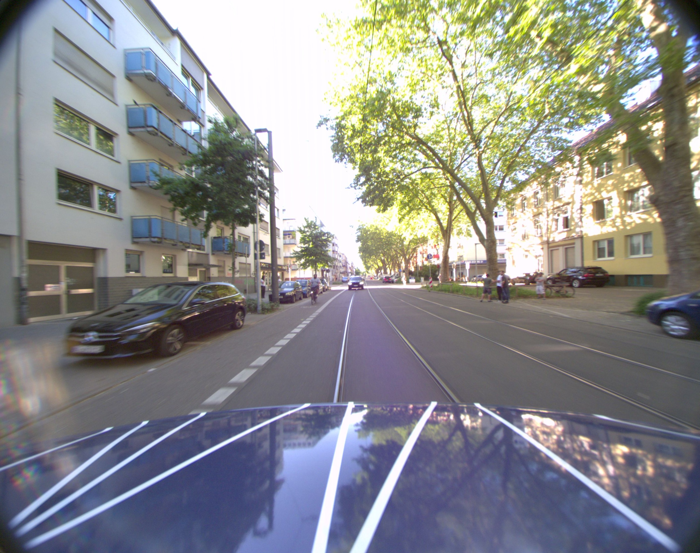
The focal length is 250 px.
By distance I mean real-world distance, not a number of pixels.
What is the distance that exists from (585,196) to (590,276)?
26.9ft

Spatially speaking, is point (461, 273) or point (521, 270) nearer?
point (521, 270)

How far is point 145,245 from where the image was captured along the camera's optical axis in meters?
13.1

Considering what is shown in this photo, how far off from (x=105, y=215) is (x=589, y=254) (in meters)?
34.5

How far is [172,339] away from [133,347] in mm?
761

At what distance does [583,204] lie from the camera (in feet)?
74.5

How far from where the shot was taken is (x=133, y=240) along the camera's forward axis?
12.3 meters

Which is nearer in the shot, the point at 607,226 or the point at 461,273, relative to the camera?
the point at 607,226

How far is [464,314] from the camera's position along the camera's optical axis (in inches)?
389

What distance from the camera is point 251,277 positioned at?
25.1 m

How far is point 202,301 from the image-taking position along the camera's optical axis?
682cm

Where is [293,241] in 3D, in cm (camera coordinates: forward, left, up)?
(5263, 1233, 814)

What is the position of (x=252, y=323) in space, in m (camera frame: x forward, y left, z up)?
(9.72, 3.90, -1.73)

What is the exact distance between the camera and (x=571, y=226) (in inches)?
949

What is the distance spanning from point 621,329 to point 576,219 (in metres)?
22.5

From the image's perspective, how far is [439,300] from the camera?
1564 cm

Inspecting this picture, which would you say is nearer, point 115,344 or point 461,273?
point 115,344

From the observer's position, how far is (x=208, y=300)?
6714mm

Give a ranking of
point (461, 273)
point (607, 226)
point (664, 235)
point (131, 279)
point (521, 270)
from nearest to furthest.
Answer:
point (664, 235) < point (131, 279) < point (607, 226) < point (521, 270) < point (461, 273)

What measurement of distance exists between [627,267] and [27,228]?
34218 millimetres

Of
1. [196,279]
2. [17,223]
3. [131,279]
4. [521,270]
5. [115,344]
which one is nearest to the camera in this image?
[115,344]

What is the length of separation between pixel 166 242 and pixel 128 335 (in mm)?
10424

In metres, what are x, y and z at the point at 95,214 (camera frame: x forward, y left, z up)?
(10.87, 11.30, 2.85)
